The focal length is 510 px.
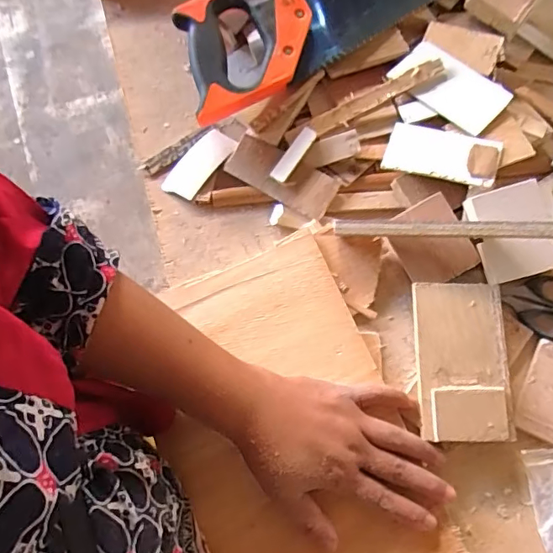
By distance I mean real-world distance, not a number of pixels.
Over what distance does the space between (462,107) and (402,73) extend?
65 mm

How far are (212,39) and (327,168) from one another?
154 mm

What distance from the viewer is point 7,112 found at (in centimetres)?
138.9

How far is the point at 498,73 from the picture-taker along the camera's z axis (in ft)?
1.548

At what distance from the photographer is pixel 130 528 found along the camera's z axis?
309 mm

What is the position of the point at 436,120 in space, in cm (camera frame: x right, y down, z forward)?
(14.9, -14.5, 47.2)

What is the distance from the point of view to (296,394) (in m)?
0.393

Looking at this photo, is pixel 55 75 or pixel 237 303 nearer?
pixel 237 303

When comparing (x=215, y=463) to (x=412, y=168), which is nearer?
(x=215, y=463)

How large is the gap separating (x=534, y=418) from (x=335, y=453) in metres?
0.168

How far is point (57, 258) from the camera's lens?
31.3 cm

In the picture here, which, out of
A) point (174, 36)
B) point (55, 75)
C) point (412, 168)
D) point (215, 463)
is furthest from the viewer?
point (55, 75)

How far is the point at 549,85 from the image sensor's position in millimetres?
491

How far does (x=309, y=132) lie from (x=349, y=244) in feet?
0.362

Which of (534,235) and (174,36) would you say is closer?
(534,235)

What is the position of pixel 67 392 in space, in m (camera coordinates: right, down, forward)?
(-0.112, 0.063, 0.272)

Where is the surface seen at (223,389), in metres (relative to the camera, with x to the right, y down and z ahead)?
(-0.038, 0.081, 0.365)

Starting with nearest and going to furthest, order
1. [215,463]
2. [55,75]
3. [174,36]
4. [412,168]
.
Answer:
[215,463]
[412,168]
[174,36]
[55,75]

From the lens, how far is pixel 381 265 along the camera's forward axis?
1.481 feet

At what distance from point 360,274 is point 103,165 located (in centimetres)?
106.8

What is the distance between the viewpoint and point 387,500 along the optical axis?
1.239ft

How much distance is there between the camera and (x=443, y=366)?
0.413 m

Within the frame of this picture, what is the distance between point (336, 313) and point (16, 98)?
131.4 cm
